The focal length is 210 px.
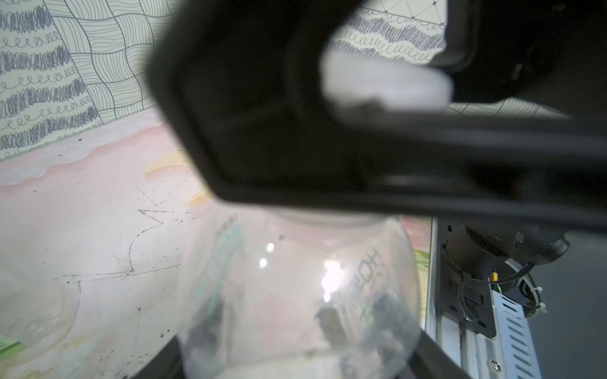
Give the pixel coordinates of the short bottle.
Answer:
(295, 288)

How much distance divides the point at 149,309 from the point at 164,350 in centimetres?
25.0

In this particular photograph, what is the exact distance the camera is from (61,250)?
28.2 cm

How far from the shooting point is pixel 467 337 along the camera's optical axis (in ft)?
0.896

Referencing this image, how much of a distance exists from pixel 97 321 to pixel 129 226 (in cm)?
12.2

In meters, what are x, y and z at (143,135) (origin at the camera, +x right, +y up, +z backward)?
(-0.346, 0.100, -0.472)

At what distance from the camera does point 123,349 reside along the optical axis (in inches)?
8.77

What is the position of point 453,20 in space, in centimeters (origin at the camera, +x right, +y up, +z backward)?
(4.4, 4.4, -6.0)

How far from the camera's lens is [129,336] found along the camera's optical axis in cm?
23.1

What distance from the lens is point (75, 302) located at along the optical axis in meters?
0.245

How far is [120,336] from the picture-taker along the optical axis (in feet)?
0.755

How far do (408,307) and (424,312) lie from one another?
276mm

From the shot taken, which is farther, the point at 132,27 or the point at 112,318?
the point at 132,27

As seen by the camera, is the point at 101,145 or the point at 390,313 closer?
the point at 390,313

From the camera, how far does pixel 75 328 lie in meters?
0.229

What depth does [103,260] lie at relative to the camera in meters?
0.282

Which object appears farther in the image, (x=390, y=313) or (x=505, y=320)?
(x=505, y=320)

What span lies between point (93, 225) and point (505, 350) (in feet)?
1.916
